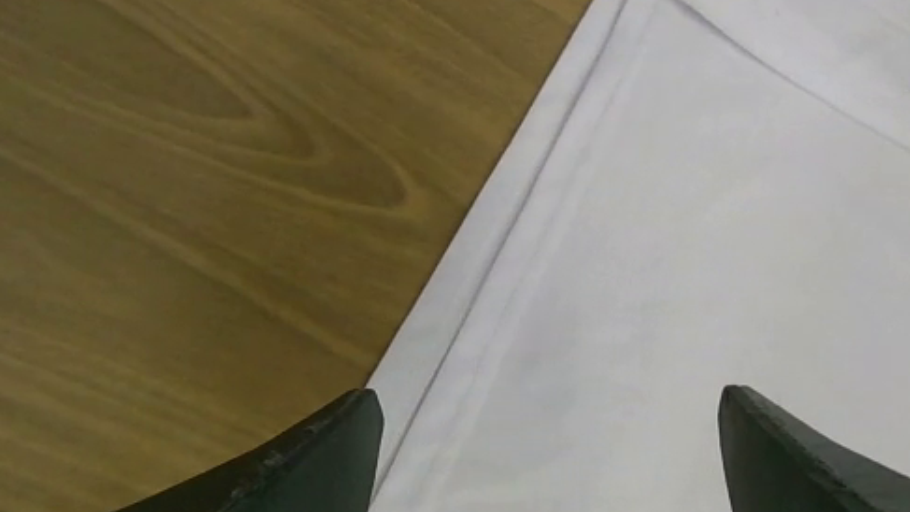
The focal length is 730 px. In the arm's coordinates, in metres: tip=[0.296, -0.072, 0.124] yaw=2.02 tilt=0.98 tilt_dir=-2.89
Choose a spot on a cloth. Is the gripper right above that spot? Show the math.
Cloth: at (787, 180)
Where the gripper would land: (459, 385)
Error right in the image ≈ 0.134 m
Error up in the image ≈ 0.081 m
Image right, in the arm's axes = (cos(yaw), sin(yaw)) = (cos(2.02), sin(2.02)) = (-0.434, 0.901)
Image up, in the arm's axes = (-sin(yaw), cos(yaw)) = (-0.901, -0.434)
Move = error right × image right + error up × image up = 0.134 × (-0.434, 0.901) + 0.081 × (-0.901, -0.434) = (-0.131, 0.086) m
Goal = tip + move = (0.296, -0.072) + (-0.131, 0.086) = (0.165, 0.014) m
Length of the move = √((-0.131)² + 0.086²) = 0.157 m
Lined up (within 0.02 m)? 0.157 ≥ 0.02, so no
